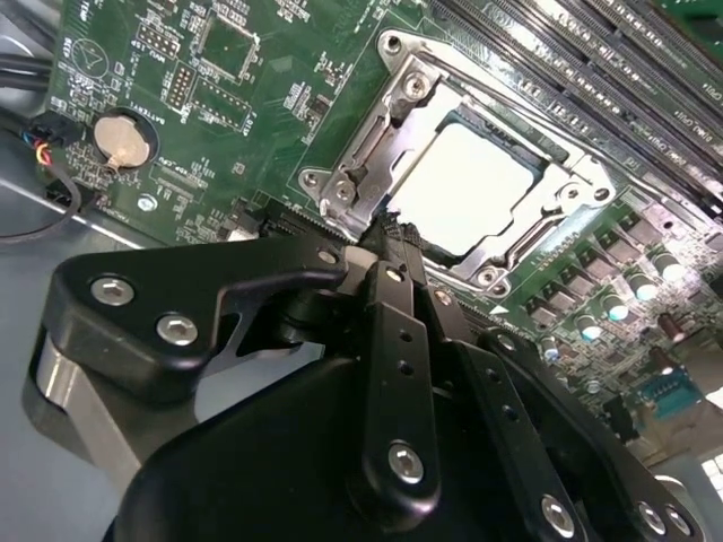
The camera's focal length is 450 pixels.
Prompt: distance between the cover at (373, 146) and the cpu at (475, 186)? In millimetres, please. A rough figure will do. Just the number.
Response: 39

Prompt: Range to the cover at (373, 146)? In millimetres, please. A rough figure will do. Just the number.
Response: 156

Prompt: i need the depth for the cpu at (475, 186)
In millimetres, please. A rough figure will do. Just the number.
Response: 160

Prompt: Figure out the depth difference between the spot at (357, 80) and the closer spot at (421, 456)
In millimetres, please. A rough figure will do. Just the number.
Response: 84

